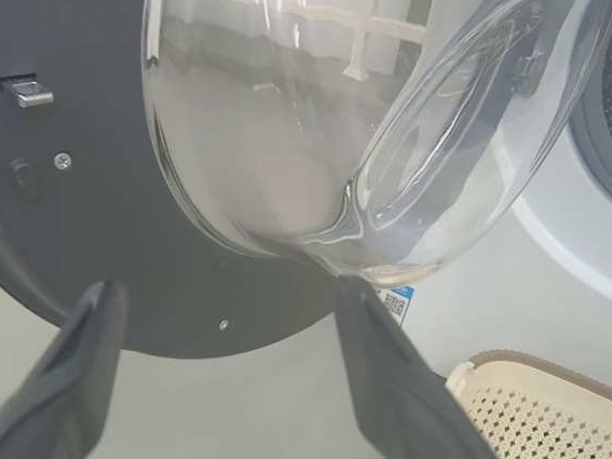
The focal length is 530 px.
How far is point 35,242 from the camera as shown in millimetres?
213

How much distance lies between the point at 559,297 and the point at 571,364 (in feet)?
0.273

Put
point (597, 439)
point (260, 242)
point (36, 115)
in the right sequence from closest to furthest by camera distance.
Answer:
point (36, 115)
point (260, 242)
point (597, 439)

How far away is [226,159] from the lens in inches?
9.00

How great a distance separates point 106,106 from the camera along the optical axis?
8.16 inches

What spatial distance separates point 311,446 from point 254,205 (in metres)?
0.449

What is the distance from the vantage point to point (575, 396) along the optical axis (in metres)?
0.580

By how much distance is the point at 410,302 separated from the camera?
673mm

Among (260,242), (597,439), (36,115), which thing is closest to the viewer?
(36,115)

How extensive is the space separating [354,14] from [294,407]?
53.6 centimetres

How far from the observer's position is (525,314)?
0.602 metres

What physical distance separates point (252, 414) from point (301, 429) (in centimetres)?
5.9

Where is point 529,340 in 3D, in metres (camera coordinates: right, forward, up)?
(0.241, 0.614, -0.120)

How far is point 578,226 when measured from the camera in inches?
21.48

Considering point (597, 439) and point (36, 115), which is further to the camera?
point (597, 439)

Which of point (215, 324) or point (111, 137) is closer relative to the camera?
point (111, 137)

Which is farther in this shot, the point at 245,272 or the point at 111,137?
the point at 245,272

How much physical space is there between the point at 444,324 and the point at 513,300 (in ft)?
0.302

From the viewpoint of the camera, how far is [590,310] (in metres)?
0.565

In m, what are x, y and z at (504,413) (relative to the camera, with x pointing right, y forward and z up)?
(0.215, 0.617, -0.200)

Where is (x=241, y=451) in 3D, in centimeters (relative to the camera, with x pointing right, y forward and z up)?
(-7.2, 59.1, -24.4)

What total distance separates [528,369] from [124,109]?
52.1 cm

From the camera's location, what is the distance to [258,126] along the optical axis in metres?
0.220
